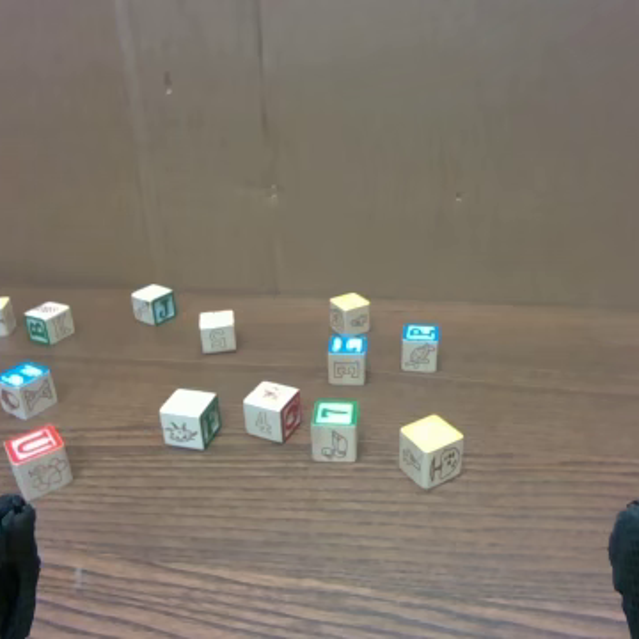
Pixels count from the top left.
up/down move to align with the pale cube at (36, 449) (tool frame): down: 15.6 centimetres
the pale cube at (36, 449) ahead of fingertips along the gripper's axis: 22.2 centimetres
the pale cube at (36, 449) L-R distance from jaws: left: 19.2 centimetres
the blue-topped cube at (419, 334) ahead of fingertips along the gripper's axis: 36.7 centimetres
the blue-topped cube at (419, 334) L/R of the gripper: right
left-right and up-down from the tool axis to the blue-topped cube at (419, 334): right: 6.7 centimetres, then down: 14.5 centimetres
